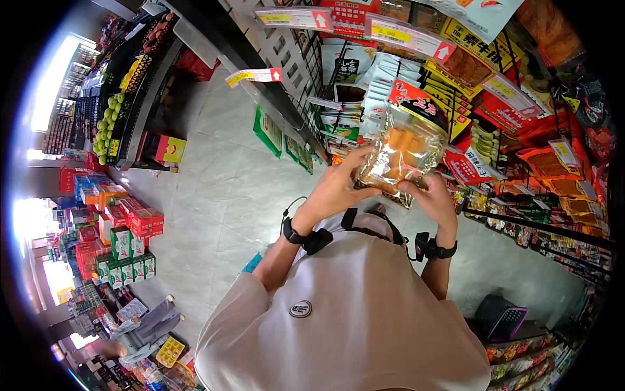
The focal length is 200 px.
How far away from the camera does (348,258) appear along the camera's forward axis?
0.37 metres

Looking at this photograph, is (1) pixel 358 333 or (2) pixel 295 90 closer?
(1) pixel 358 333

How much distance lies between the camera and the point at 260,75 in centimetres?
27.4

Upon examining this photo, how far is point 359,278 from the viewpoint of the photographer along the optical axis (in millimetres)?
295

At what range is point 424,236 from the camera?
380 mm

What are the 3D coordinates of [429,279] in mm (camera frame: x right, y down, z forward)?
(253, 193, 381)

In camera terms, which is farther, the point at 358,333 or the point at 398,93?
the point at 398,93

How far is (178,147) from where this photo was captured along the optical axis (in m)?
1.79

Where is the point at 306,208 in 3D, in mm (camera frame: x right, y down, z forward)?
(-24, 24, 381)

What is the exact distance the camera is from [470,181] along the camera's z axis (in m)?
0.59

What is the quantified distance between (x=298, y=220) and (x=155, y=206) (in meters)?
2.52

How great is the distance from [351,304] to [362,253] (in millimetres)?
136

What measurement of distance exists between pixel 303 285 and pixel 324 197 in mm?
157

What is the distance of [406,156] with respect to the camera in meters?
0.33

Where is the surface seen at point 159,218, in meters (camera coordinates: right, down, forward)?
(-1.966, 0.287, 1.867)

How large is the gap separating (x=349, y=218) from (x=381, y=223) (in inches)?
3.72

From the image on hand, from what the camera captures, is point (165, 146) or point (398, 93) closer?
point (398, 93)

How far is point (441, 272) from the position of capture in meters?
0.36

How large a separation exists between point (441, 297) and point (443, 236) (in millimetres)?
170

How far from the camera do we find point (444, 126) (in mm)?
305

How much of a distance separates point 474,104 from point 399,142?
371mm

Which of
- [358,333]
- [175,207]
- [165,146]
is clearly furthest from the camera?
[175,207]

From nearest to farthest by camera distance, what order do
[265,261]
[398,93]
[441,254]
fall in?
1. [398,93]
2. [441,254]
3. [265,261]
